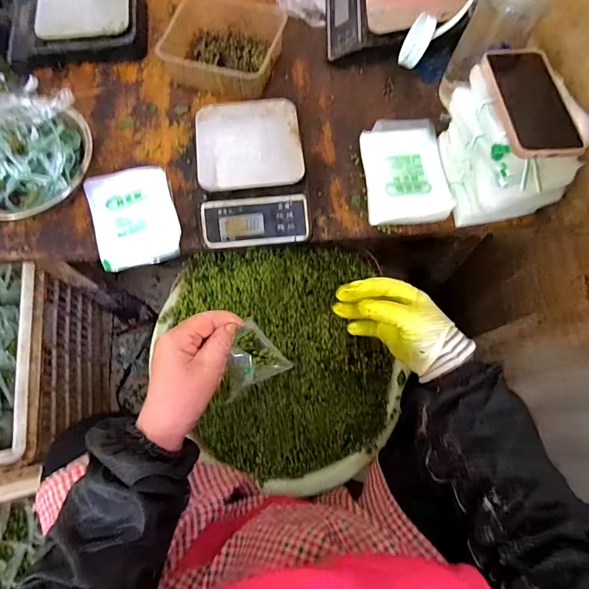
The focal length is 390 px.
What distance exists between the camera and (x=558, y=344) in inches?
21.30

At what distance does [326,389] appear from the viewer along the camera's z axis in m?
0.549

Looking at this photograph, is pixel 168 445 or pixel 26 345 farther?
pixel 26 345

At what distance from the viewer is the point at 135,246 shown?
20.98 inches

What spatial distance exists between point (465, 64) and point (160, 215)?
47.9 centimetres

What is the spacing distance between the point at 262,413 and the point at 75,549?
295 mm

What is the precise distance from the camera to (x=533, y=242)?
0.588 m

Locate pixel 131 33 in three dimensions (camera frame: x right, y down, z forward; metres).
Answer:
(-0.261, -0.420, 0.625)

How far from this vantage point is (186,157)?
0.589 metres

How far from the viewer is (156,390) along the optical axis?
32.6cm

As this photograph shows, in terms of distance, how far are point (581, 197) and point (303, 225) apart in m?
0.355

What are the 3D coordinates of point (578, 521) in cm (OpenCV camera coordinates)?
(22.3, 17.8, 30.5)

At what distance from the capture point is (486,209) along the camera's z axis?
1.679 feet

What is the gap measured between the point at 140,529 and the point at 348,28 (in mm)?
727

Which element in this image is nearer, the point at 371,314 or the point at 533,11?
the point at 371,314

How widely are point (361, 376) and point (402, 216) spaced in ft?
0.774

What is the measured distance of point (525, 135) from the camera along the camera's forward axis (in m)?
0.569

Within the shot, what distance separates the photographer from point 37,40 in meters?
0.616

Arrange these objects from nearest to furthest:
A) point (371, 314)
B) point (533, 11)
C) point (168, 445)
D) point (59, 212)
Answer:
point (168, 445)
point (371, 314)
point (533, 11)
point (59, 212)

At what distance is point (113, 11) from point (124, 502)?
0.701 meters

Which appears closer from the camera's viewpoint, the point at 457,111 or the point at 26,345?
the point at 457,111

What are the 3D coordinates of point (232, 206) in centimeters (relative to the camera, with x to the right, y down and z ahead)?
(-8.5, -12.0, 52.8)

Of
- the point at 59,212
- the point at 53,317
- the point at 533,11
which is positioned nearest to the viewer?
the point at 533,11
